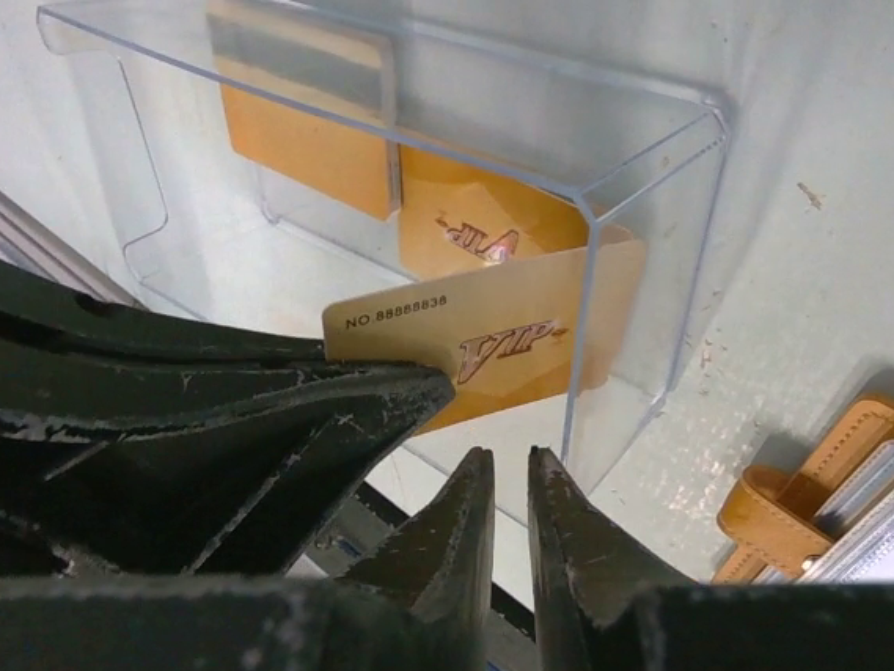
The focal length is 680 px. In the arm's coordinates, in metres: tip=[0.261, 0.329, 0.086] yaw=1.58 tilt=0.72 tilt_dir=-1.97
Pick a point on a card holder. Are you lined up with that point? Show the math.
Card holder: at (773, 503)
Going straight down, the gripper lands at: (665, 327)
Error right in the picture ~ 0.044 m
Error up in the picture ~ -0.036 m
Picture right, in the arm's axes = (cos(yaw), sin(yaw)) = (cos(1.58), sin(1.58)) = (-0.009, 1.000)
Picture up, in the arm's axes = (-sin(yaw), cos(yaw)) = (-1.000, -0.009)
Move = error right * picture right + error up * picture up = 0.044 * (-0.009, 1.000) + (-0.036) * (-1.000, -0.009) = (0.036, 0.044) m
Goal = tip + move = (0.261, 0.329) + (0.036, 0.044) = (0.297, 0.373) m
Length of the move = sqrt(0.036**2 + 0.044**2) = 0.057 m
Lined up (within 0.02 m)? 0.057 >= 0.02, so no
